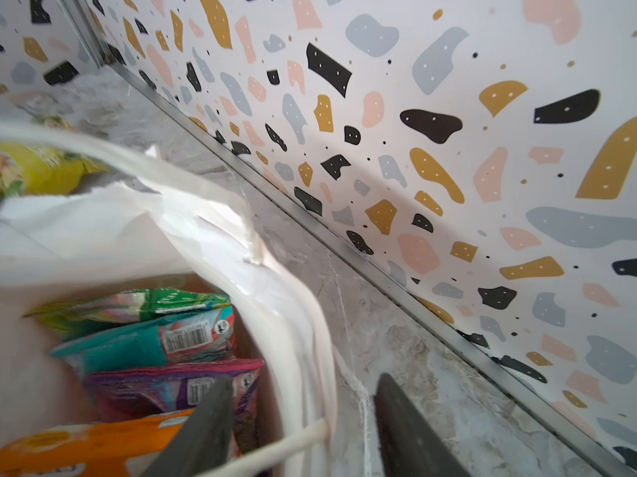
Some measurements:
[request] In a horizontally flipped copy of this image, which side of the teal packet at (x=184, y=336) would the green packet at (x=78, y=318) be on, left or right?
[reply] right
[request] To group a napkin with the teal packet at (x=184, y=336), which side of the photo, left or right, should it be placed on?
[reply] left
